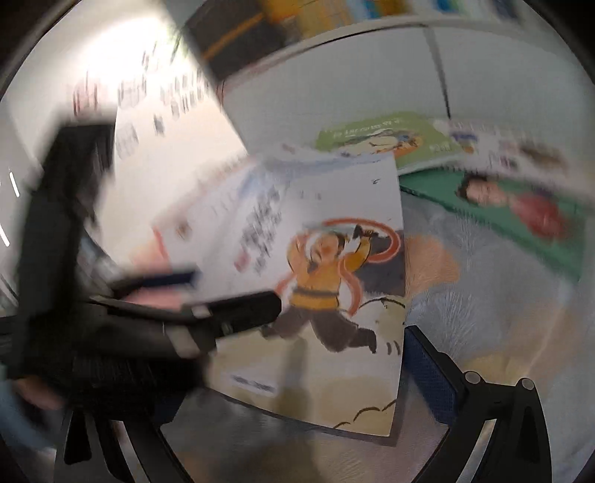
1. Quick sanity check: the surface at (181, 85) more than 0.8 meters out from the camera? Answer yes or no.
Yes
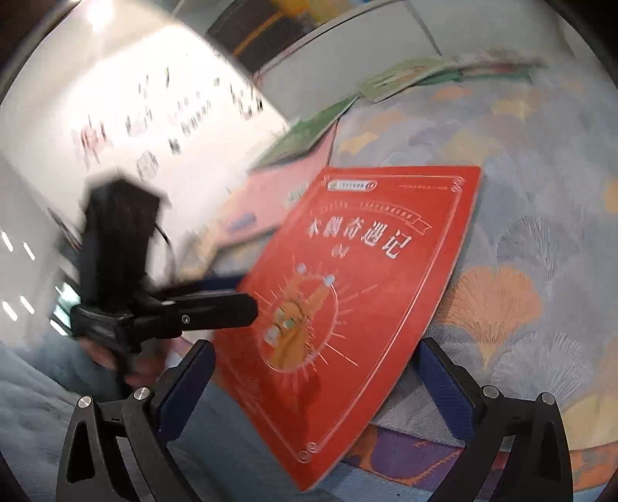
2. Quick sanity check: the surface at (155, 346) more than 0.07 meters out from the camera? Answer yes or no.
Yes
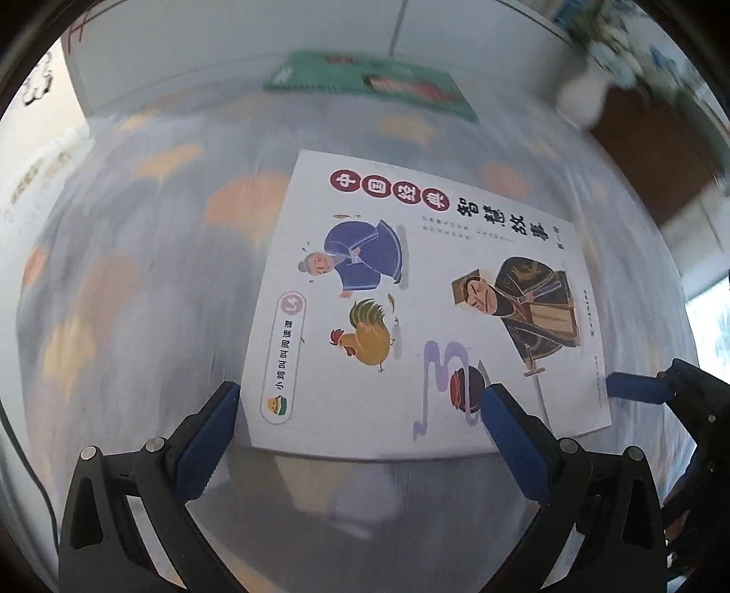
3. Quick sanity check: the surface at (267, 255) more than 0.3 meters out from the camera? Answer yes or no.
No
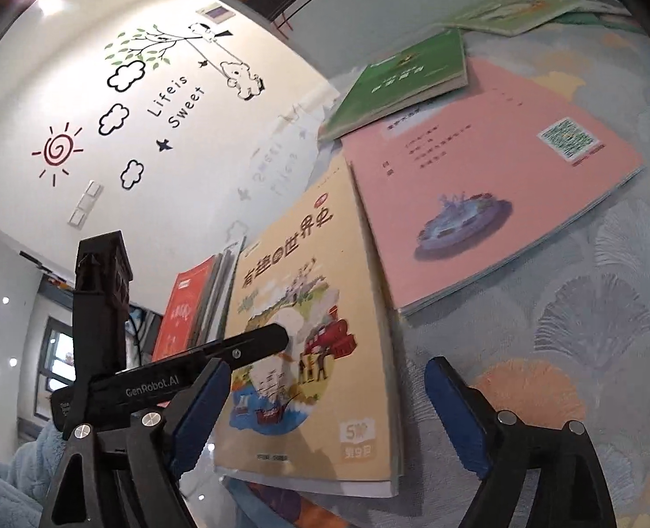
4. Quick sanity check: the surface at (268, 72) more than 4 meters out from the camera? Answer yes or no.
No
